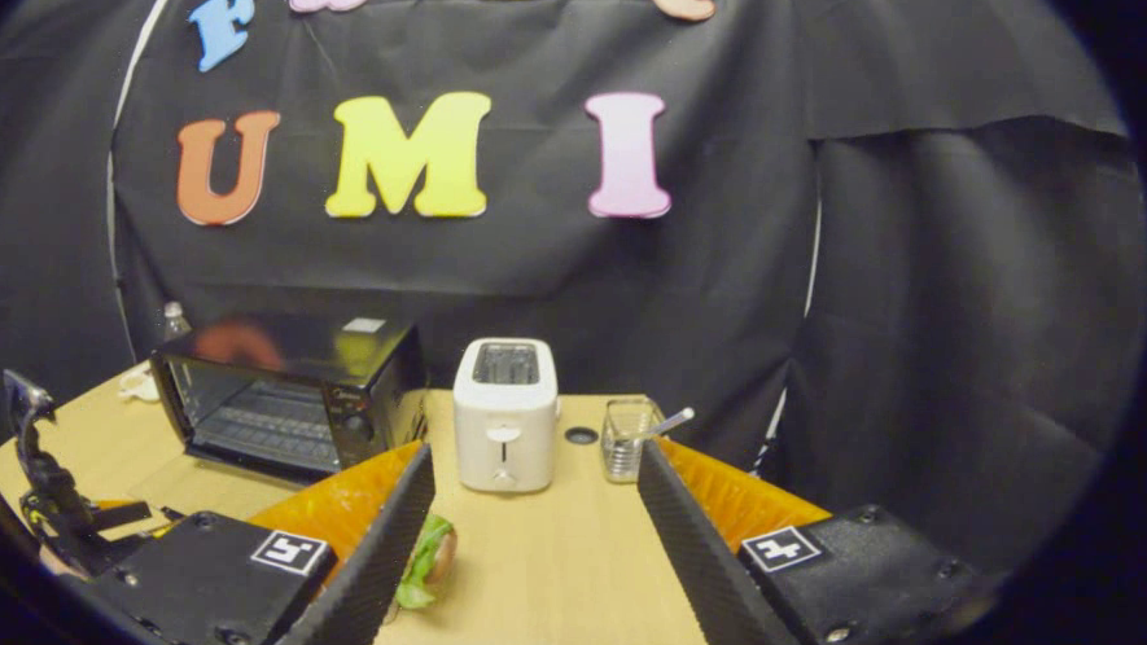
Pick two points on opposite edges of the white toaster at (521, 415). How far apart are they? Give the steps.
True size ≈ 13.0 cm
Opposite edges: (454, 415), (559, 415)
Size in the image = 559 - 454 = 105 px
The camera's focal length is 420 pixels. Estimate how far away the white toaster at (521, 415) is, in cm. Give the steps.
Depth = focal length · true size / size in the image = 420 · 13.0 / 105 = 52.0 cm
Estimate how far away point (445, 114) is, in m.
0.792
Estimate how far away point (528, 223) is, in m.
0.826
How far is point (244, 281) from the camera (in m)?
0.824
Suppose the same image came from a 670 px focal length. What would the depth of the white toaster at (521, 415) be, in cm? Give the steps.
Depth = focal length · true size / size in the image = 670 · 13.0 / 105 = 83.0 cm
